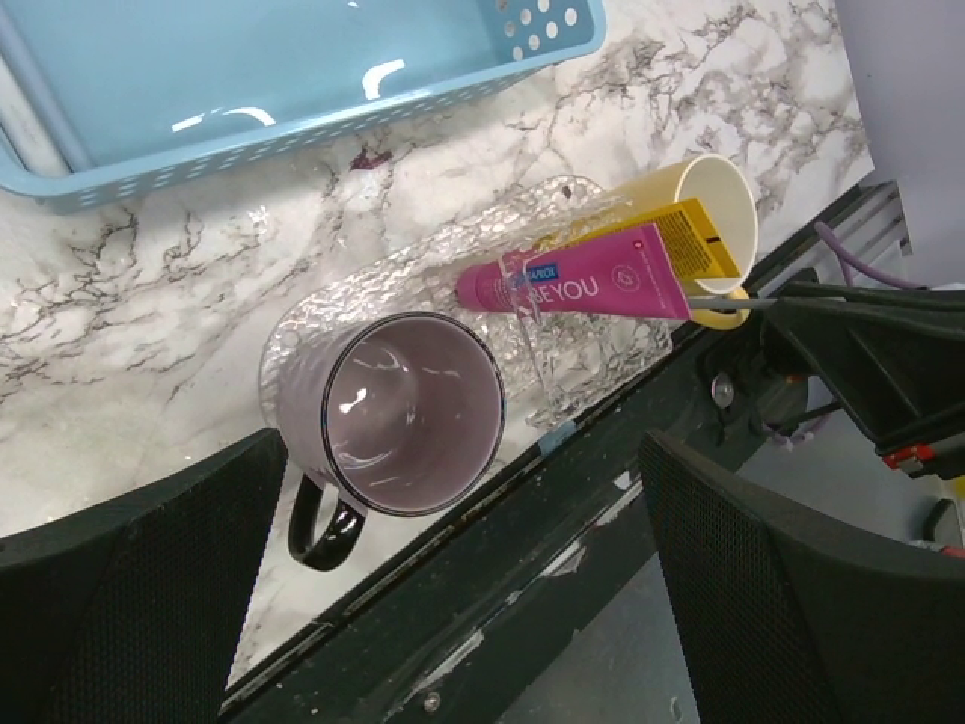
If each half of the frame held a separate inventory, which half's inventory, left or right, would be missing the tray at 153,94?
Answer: right
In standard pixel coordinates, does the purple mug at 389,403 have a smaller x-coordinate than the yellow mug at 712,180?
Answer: yes
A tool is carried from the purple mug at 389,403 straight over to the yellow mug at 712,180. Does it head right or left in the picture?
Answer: right
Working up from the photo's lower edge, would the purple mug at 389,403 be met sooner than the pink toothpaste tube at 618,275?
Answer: yes
